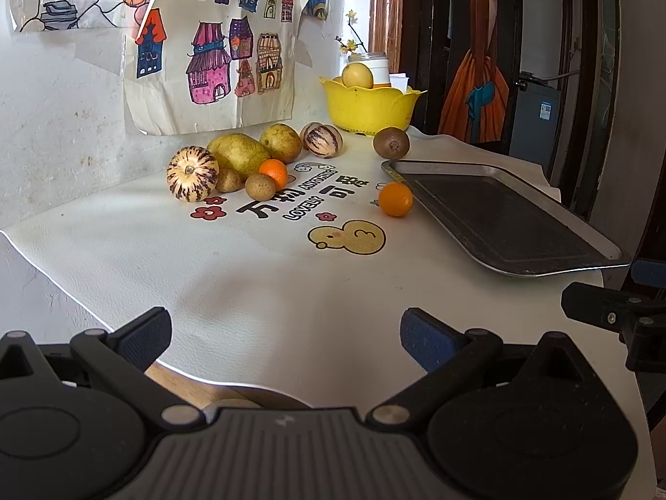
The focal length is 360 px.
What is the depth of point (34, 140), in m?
0.268
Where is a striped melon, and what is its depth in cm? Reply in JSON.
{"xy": [192, 170], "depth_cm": 31.2}
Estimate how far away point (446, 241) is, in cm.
28.7
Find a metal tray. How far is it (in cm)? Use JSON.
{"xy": [515, 229], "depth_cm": 30.9}
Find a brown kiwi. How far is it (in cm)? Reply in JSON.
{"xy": [391, 141], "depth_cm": 50.0}
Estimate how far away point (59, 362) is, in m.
0.076
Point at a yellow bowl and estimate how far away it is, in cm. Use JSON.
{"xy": [364, 111], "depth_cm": 61.9}
